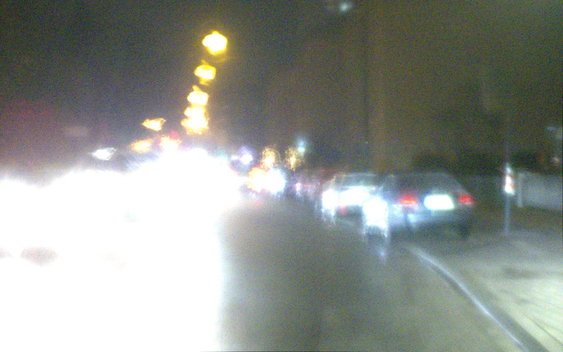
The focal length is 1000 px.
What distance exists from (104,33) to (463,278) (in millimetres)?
38622

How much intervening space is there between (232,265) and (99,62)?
3489 centimetres

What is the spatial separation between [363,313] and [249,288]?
252 cm

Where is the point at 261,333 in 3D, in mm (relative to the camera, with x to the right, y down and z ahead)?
(-168, 1478, 9317)

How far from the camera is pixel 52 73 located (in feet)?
164

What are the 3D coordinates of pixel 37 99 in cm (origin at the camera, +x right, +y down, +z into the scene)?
(-1206, -363, 5006)

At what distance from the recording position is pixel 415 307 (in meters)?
11.2

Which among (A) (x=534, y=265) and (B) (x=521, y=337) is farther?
(A) (x=534, y=265)

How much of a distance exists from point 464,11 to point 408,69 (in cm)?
549

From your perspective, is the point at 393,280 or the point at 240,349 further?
the point at 393,280

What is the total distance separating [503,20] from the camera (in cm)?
6819

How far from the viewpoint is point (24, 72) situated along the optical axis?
49427 millimetres

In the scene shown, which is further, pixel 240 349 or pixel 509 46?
pixel 509 46

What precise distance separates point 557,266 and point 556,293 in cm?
426

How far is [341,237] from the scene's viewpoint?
106 feet

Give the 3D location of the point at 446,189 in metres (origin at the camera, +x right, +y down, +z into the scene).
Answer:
(3.53, 0.35, 21.32)

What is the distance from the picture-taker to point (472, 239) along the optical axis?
69.7 feet

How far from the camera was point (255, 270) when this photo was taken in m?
15.0

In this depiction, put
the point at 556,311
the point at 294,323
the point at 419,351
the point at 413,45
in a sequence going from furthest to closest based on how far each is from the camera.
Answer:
the point at 413,45, the point at 556,311, the point at 294,323, the point at 419,351

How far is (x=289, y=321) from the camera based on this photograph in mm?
10056

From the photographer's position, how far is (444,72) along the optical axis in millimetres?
68072

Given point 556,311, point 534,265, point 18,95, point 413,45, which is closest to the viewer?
point 556,311

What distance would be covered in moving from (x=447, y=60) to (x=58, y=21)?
96.0ft
